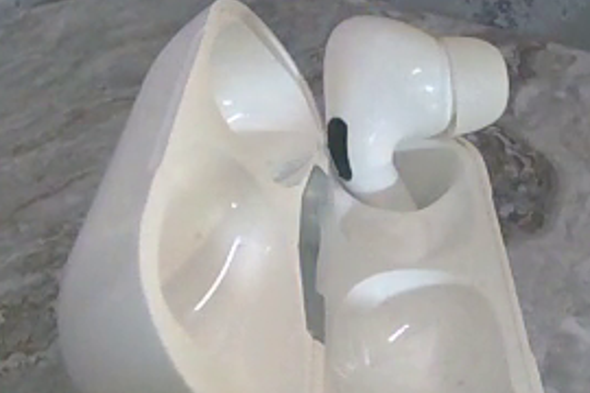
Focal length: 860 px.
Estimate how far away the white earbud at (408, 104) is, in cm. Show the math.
Actual size ≈ 2.2 cm
Edge pixels: (324, 104), (505, 104)
Size in pixels = 505 - 324 = 181 px
Distance = focal length * actual size / size in pixels = 860 * 2.2 / 181 = 10.5 cm
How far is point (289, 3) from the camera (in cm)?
66.8
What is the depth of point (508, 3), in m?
0.725
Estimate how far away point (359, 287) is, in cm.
8.3
